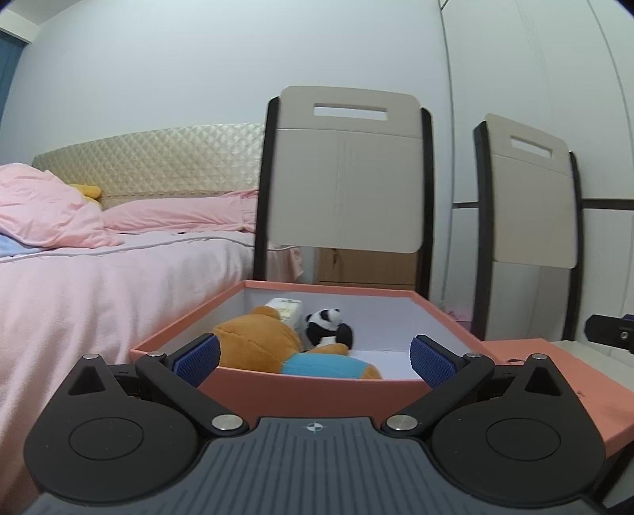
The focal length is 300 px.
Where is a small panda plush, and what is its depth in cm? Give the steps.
Location: (322, 324)
Endpoints: (306, 327), (351, 329)
Apparent span = √((351 - 306)² + (329 - 327)²) = 45 px
Actual span ≈ 7.1 cm
Distance = focal length × actual span / apparent span = 300 × 7.1 / 45 = 47.3 cm
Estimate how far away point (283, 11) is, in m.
1.22
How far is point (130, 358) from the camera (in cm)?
19.0
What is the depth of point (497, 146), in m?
0.52
